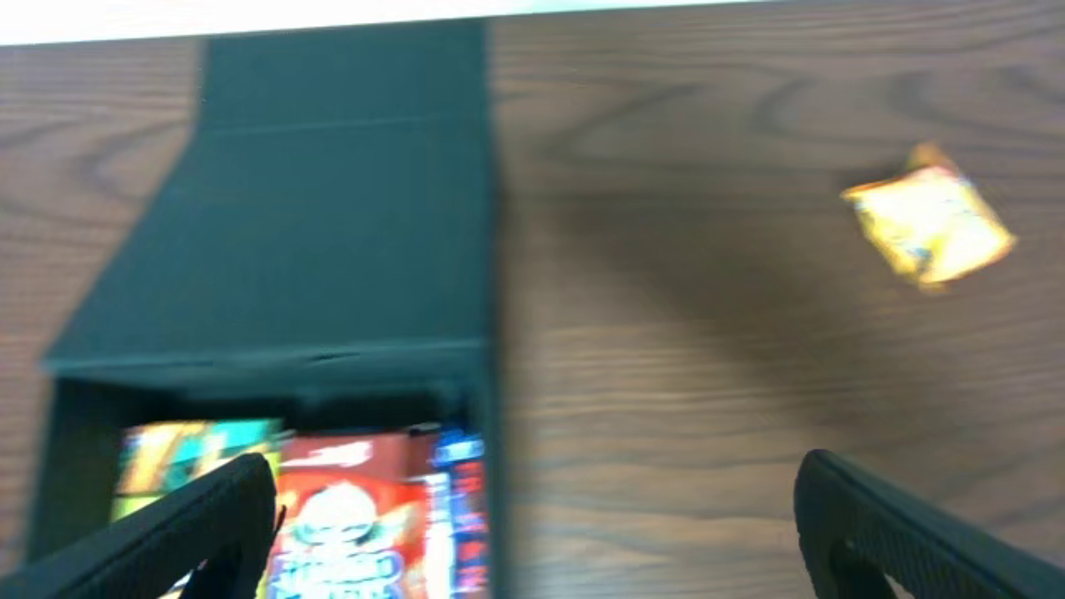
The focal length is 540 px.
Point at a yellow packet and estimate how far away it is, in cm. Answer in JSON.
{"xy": [934, 227], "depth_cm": 30.0}
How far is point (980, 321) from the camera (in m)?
0.310
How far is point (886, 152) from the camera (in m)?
0.339
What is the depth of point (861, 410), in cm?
29.9
